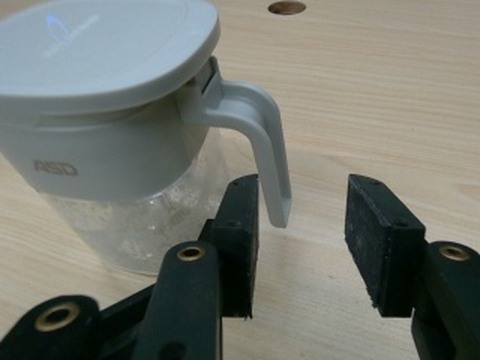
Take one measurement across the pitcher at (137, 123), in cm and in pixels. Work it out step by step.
Real size ~ 9.1 cm
Edges: (15, 168), (249, 84)
Size in pixels = sqrt((249 - 15)**2 + (168 - 84)**2) = 249 px
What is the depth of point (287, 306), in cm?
16.2
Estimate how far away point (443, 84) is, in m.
0.28
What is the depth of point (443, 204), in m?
0.20
